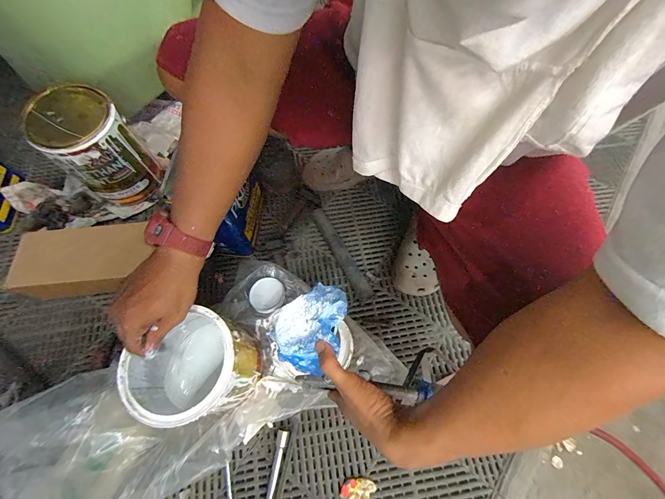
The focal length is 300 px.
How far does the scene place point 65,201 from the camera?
2.405 feet

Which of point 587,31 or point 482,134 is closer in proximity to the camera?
point 587,31

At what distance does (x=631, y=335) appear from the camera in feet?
0.571

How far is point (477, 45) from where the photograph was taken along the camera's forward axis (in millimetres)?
160

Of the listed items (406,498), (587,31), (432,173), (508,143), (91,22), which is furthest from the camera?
(91,22)

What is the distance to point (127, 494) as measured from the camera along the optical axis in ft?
1.453

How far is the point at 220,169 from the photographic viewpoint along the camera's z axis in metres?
0.346

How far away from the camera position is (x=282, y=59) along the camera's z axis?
307 mm

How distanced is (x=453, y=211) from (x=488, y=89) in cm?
10.6

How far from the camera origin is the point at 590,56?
0.159m

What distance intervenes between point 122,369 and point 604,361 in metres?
0.533

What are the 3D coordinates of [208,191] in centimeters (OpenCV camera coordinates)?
(-14.7, -6.8, 35.3)

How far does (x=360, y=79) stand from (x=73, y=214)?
0.810 meters

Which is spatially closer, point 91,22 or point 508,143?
point 508,143

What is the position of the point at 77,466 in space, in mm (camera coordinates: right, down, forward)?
(-380, 323, 446)

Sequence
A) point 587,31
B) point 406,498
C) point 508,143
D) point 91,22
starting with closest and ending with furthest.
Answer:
1. point 587,31
2. point 508,143
3. point 406,498
4. point 91,22

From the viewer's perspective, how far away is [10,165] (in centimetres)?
72.6

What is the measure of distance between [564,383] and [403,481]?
1.575ft

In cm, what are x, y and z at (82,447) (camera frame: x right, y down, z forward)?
(-37.9, 29.9, 45.4)

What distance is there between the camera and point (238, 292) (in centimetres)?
66.0

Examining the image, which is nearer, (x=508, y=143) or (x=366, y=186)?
(x=508, y=143)

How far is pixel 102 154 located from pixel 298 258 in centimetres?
44.9

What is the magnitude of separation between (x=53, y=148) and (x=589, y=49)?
2.466 feet
